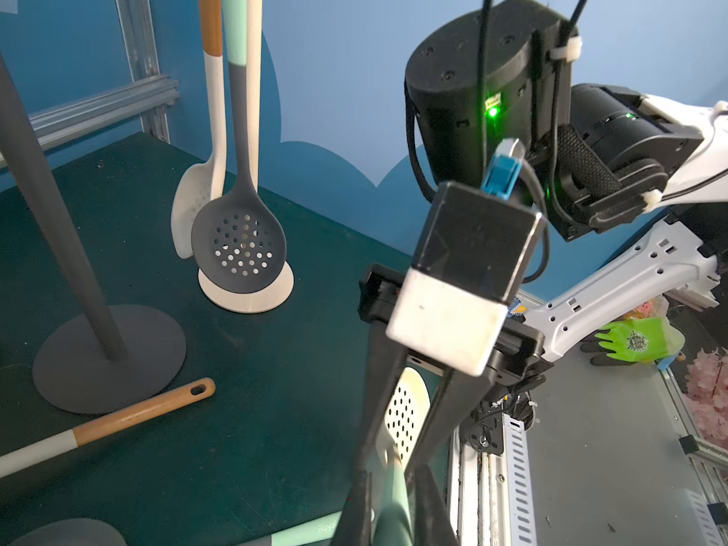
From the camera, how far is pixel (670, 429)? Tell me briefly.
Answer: 57.5 centimetres or so.
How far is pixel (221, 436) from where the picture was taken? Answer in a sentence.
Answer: Its depth is about 35.4 centimetres.
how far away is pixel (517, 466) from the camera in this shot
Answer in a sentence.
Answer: The camera is 42.4 centimetres from pixel (517, 466).
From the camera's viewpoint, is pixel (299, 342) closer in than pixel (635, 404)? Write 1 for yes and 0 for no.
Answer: 1
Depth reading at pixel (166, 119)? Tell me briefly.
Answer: Approximately 68.7 centimetres.
